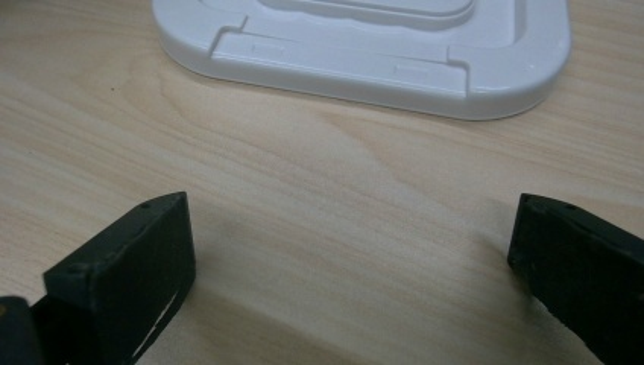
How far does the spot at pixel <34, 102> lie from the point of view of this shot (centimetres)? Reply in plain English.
Measured from the camera, the spot at pixel <34, 102> is 12.5 cm away.

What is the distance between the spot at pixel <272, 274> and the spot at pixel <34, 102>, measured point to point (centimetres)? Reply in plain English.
The distance separating the spot at pixel <272, 274> and the spot at pixel <34, 102> is roughly 11.6 cm.

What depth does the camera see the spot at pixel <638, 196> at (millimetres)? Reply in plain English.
From where the picture was taken, the spot at pixel <638, 196> is about 106 mm away.

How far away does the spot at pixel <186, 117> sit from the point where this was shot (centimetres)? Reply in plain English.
The estimated depth of the spot at pixel <186, 117> from the camera is 12.2 cm.

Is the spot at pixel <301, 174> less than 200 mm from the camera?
Yes.

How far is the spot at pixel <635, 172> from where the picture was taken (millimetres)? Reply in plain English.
The distance from the camera to the spot at pixel <635, 172> is 110 mm.

